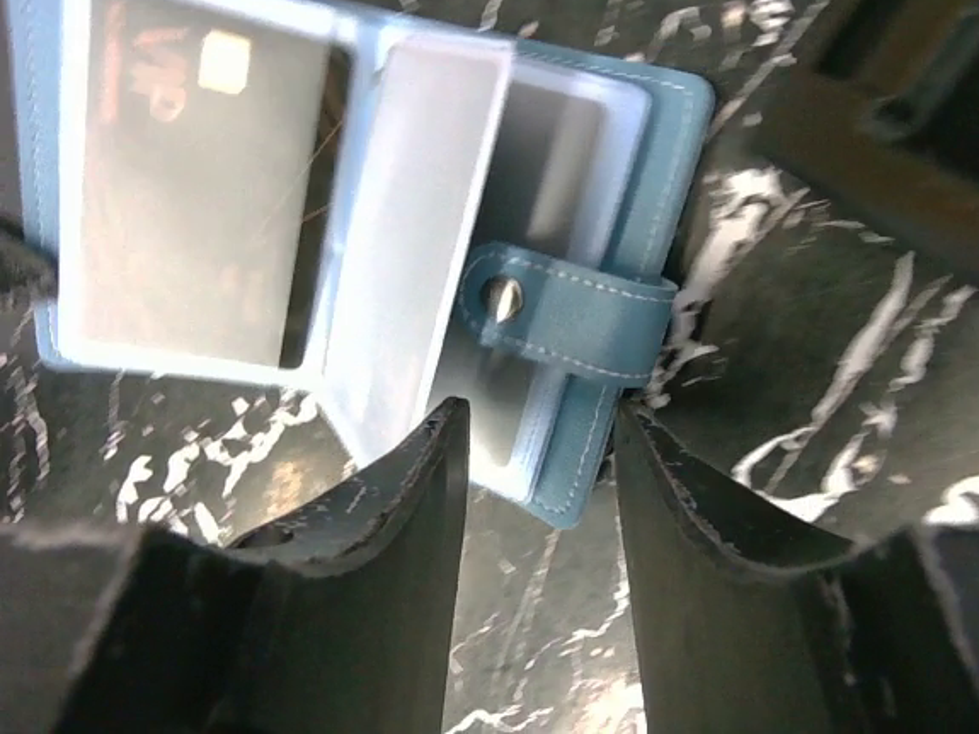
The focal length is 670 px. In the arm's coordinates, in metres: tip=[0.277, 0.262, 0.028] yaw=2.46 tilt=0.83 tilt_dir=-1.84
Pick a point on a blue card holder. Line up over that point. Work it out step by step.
Blue card holder: pixel (588, 324)
Going straight down, the gripper lands at: (543, 419)
Offset right in the image ≈ 0.012 m
Offset up in the image ≈ 0.022 m
Image right, in the arm's axes = (cos(yaw), sin(yaw)) = (cos(2.46), sin(2.46)) = (-0.777, 0.630)
Image up, in the arm's axes = (-sin(yaw), cos(yaw)) = (-0.630, -0.777)
Move = offset right · image right + offset up · image up = 0.012 · (-0.777, 0.630) + 0.022 · (-0.630, -0.777) = (-0.023, -0.010) m
Goal = tip + move = (0.277, 0.262) + (-0.023, -0.010) = (0.254, 0.252) m
Length of the move = √((-0.023)² + (-0.010)²) = 0.025 m
Lined up to begin with (within 0.02 m)? 0.025 ≥ 0.02, so no
